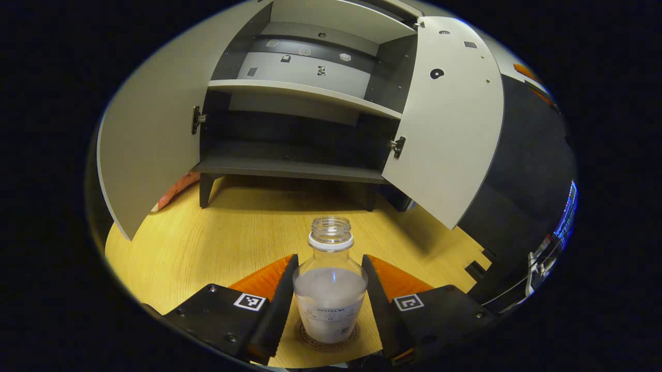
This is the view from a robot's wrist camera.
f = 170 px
pixel (469, 201) distance from viewpoint - 7.5 inches.
lens-to-pixel (364, 120) distance - 20.1 inches.
distance from camera to pixel (338, 110) - 20.6 inches.
distance from camera to pixel (283, 185) - 18.5 inches.
pixel (269, 118) camera distance - 18.5 inches.
point-to-point distance pixel (338, 110)–pixel (283, 185) - 13.6 inches.
closer one (pixel (289, 176), pixel (255, 111)) - Pixel (289, 176).
